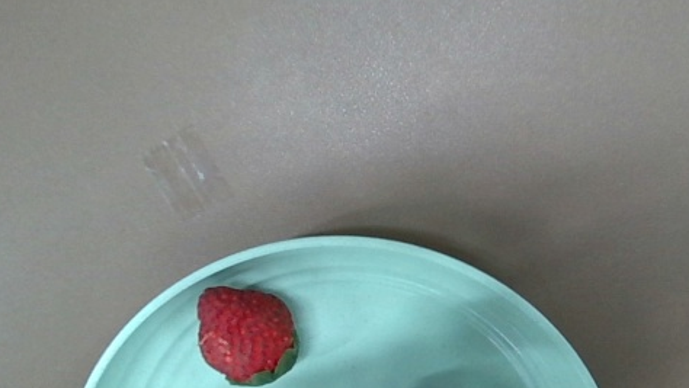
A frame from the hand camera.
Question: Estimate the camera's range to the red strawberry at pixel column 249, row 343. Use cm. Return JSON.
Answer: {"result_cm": 18.2}

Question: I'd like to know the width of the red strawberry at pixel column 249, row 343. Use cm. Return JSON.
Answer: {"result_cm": 3.1}

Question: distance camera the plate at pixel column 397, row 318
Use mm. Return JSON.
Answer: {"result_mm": 207}

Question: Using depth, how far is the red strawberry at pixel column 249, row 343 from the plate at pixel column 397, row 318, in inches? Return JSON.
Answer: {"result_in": 2.1}

